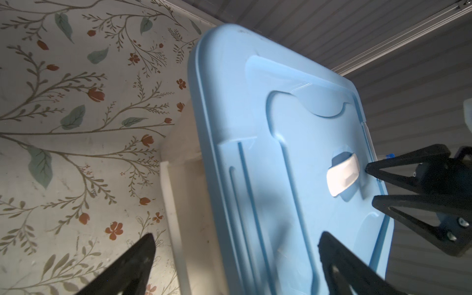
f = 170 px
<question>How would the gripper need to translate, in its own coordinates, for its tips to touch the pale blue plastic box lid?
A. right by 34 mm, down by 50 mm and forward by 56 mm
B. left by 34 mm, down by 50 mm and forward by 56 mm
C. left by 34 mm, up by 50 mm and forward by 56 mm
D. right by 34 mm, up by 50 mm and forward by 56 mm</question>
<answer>D</answer>
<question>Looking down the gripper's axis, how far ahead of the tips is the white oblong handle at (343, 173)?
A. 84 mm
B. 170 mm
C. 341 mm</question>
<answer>A</answer>
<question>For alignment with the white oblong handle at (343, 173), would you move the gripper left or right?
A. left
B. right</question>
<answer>B</answer>
